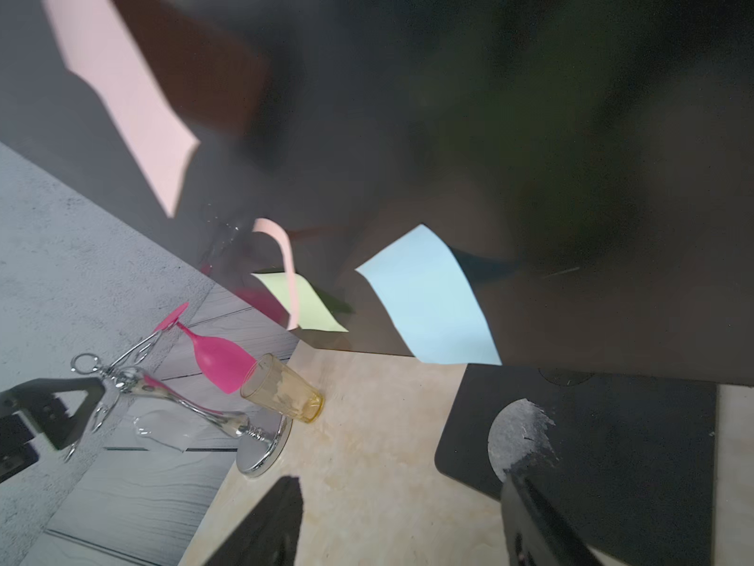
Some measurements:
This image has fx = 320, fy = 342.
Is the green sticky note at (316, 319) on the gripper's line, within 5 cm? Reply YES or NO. NO
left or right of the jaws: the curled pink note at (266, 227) left
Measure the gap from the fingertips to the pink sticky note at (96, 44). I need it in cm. approximately 18.4 cm
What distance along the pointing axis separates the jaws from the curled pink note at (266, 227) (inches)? approximately 4.9 in
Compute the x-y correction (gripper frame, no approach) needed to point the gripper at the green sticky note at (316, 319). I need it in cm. left: 8.7 cm, down: 6.9 cm
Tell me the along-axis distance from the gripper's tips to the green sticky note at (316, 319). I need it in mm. approximately 200 mm
